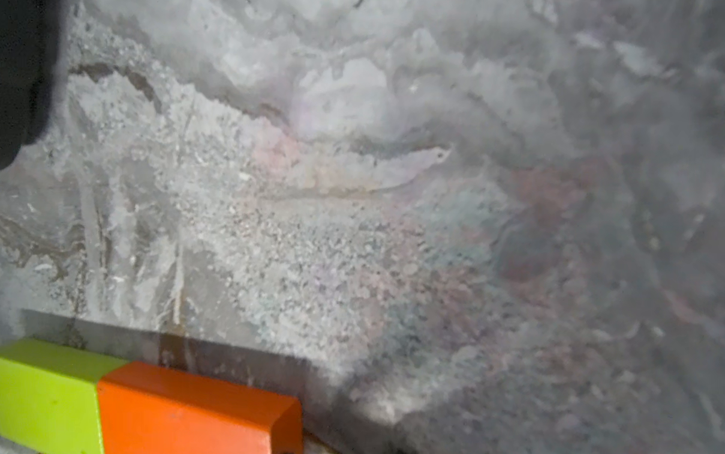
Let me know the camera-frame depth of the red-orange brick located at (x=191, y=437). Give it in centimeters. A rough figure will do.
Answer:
9
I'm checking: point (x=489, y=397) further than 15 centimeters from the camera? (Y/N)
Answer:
N
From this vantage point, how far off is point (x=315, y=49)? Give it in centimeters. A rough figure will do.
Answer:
9
